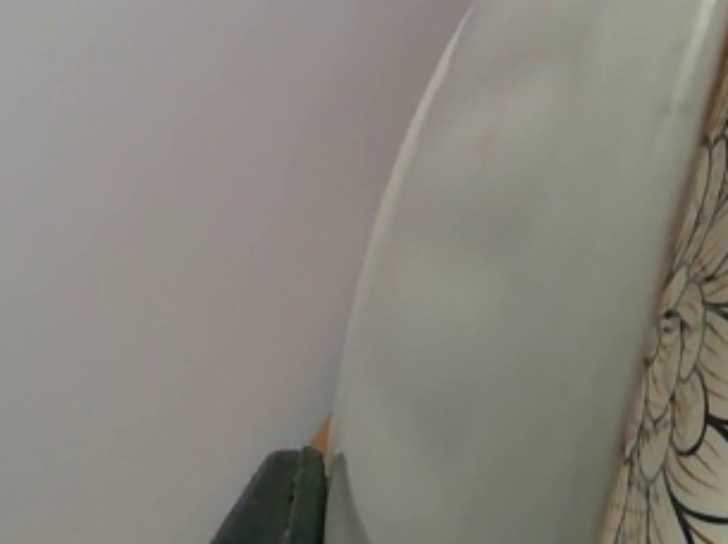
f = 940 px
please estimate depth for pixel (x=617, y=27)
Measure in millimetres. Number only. 59
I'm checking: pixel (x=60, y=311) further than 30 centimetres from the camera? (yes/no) Yes
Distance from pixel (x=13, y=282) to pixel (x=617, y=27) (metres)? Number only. 0.383
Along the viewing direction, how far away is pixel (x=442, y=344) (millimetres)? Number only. 68
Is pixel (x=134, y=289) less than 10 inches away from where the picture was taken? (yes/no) No
